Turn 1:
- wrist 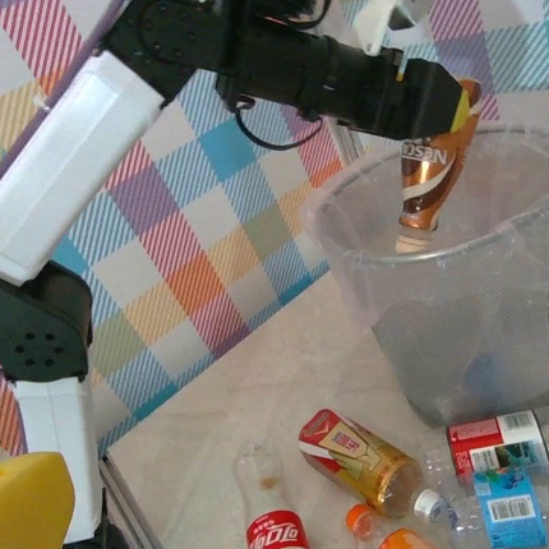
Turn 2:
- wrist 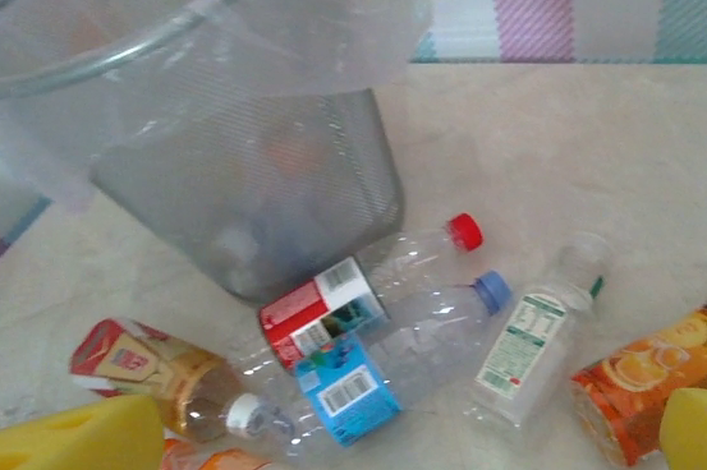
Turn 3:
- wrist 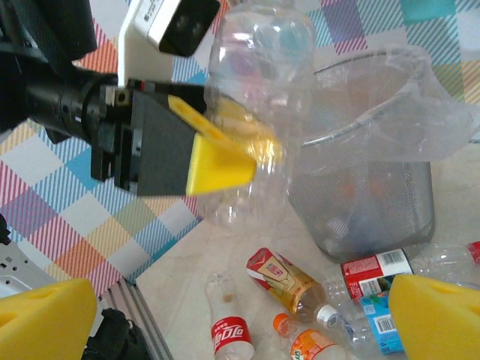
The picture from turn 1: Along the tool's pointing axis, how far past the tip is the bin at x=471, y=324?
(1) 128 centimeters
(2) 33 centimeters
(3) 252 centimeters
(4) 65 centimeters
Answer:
2
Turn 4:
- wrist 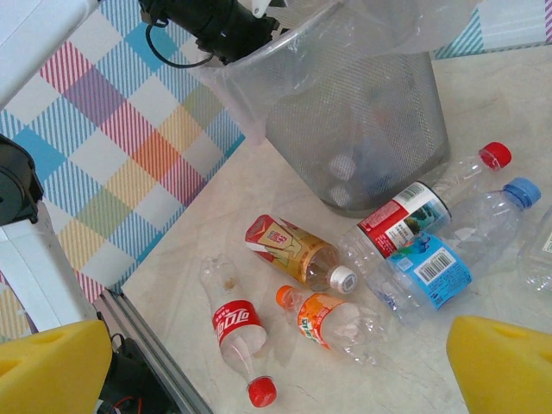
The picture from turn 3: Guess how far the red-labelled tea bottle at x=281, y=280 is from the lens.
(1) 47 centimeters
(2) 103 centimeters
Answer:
1
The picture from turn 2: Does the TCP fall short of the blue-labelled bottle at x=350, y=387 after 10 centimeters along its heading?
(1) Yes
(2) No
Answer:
1
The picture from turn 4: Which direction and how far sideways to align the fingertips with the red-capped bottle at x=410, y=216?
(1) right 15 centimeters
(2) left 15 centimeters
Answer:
1
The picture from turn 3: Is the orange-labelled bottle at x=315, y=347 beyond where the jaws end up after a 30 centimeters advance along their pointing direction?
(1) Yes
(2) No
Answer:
2
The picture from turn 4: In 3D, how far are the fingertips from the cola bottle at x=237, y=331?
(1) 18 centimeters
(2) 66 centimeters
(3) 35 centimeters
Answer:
3
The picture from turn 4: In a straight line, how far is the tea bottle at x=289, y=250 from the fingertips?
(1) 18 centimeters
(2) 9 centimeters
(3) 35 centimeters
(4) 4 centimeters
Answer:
3
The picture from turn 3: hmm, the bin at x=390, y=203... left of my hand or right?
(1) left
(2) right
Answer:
2
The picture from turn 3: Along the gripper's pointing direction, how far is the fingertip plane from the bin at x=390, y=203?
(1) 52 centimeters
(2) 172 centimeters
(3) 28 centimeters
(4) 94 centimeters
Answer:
3
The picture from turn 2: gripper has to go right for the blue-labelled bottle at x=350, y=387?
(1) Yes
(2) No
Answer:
2
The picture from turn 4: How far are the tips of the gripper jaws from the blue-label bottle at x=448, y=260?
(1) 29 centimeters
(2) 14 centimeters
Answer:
1
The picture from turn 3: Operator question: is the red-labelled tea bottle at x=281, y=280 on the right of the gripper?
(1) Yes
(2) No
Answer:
1
